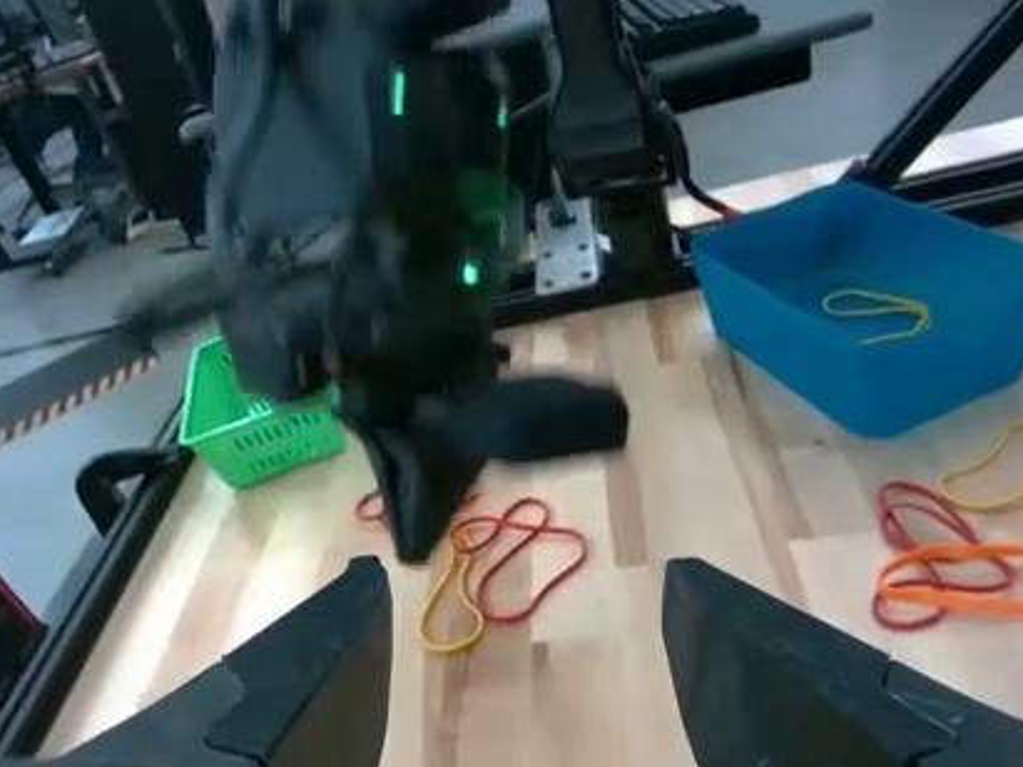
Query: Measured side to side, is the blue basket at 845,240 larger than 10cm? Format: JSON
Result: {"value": true}
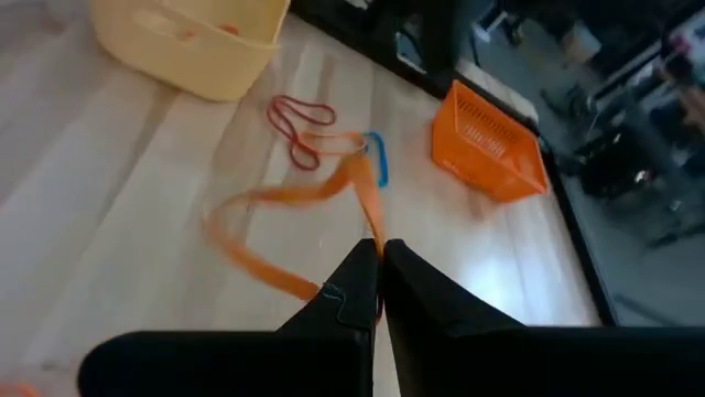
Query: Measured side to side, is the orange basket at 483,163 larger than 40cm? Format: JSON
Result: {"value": false}
